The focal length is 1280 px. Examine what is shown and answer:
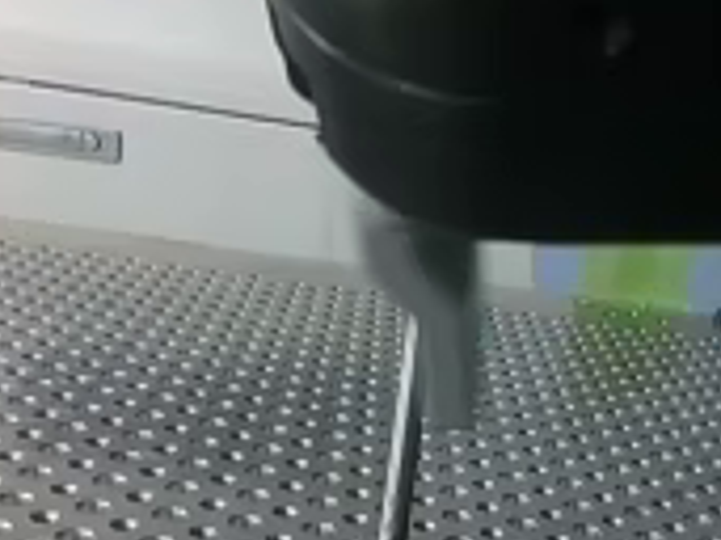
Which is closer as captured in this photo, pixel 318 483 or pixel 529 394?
pixel 318 483

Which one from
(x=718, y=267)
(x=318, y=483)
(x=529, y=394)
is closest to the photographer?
(x=318, y=483)

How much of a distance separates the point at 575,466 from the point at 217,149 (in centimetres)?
78.1

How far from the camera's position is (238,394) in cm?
47.6

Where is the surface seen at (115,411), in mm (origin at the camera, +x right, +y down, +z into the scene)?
(-80, 47, 443)

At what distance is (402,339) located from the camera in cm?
58.5

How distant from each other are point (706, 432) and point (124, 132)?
78.0 cm

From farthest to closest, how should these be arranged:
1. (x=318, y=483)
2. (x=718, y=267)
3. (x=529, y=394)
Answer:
(x=718, y=267)
(x=529, y=394)
(x=318, y=483)

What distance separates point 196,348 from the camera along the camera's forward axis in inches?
20.79

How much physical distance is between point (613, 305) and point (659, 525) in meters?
0.33

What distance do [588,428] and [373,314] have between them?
0.17 meters

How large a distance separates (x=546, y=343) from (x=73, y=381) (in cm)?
23.0

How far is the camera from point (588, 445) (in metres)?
0.46

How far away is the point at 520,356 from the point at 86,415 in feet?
0.71

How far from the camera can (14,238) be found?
684mm

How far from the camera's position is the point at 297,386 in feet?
1.62

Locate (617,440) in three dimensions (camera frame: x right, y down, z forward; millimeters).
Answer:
(96, 64, 472)

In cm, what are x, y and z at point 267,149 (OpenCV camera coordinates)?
(-8.0, -10.6, 117.5)

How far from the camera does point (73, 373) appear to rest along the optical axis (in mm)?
476

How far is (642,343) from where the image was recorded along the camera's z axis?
0.63m

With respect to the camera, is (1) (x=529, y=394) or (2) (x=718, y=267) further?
(2) (x=718, y=267)

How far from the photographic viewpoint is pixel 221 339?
1.795 ft
